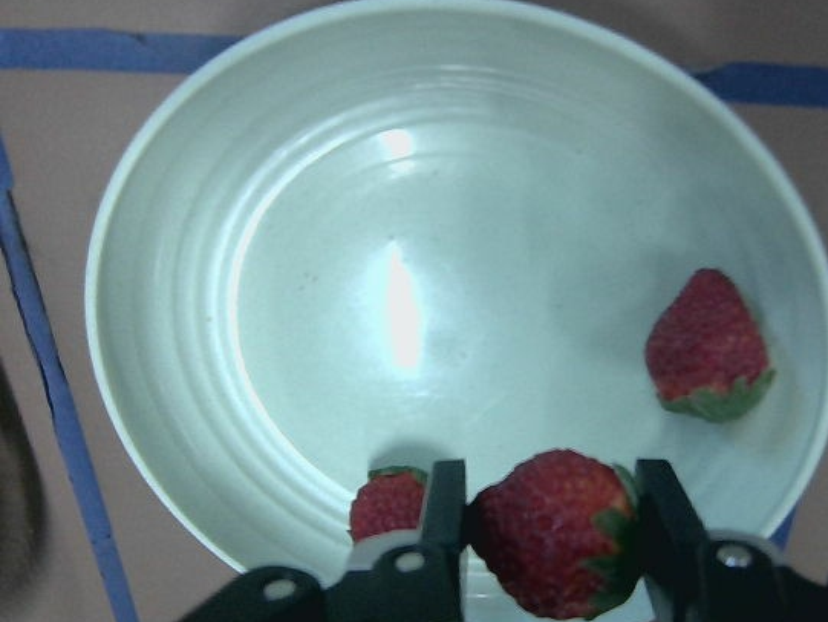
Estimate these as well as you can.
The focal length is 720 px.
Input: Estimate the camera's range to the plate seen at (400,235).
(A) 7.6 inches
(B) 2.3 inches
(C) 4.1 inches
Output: A
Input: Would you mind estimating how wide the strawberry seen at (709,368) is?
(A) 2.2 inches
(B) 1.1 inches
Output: B
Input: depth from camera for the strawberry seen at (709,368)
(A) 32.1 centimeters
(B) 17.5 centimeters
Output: B
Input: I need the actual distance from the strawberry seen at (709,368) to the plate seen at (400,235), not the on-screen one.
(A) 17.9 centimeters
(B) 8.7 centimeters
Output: B
